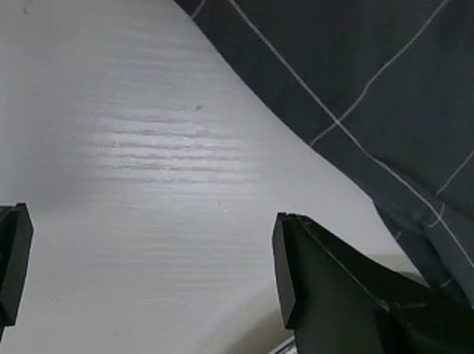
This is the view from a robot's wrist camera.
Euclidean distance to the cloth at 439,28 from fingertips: 17.1 cm
